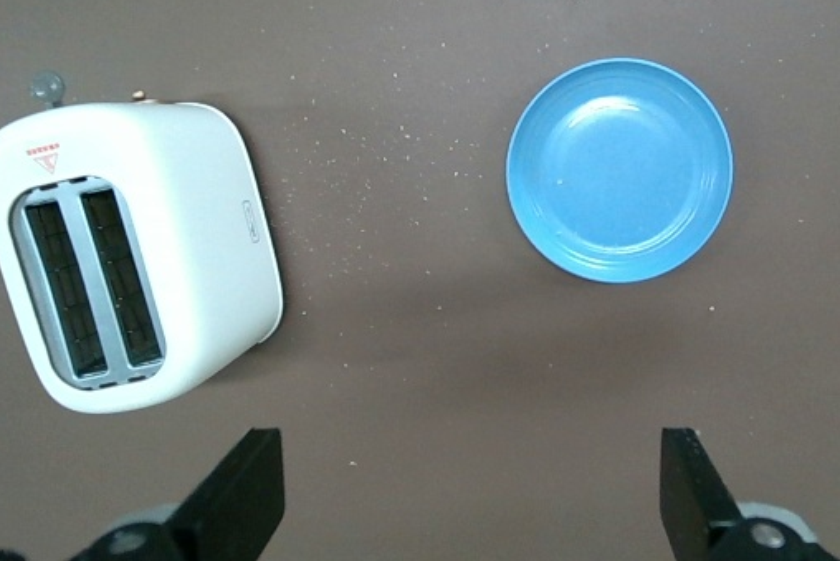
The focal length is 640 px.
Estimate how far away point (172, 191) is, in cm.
45.6
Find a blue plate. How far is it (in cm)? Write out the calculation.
Location: (620, 158)
Edges: (539, 250), (698, 91)
Apparent span = sqrt((698 - 539)**2 + (250 - 91)**2) = 225 px
True span ~ 19.6 cm
Distance = focal length * true span / apparent span = 640 * 19.6 / 225 = 55.8 cm
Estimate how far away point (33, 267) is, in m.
0.449
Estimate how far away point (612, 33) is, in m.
0.572
